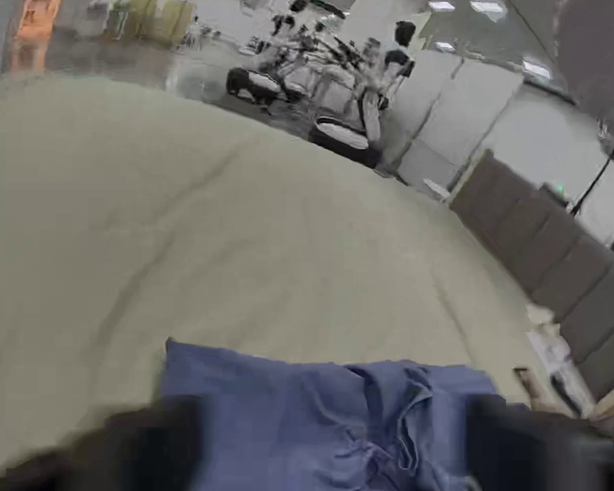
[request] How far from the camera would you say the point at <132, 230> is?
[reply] roughly 0.3 m
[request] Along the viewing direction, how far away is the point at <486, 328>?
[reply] roughly 0.5 m
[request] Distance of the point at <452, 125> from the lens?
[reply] roughly 2.8 m
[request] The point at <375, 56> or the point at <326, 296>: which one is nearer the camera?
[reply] the point at <326, 296>
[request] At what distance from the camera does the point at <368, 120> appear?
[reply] roughly 2.5 m
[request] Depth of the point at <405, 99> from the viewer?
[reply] roughly 3.6 m
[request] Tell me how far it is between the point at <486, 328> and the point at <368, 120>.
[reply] roughly 2.4 m
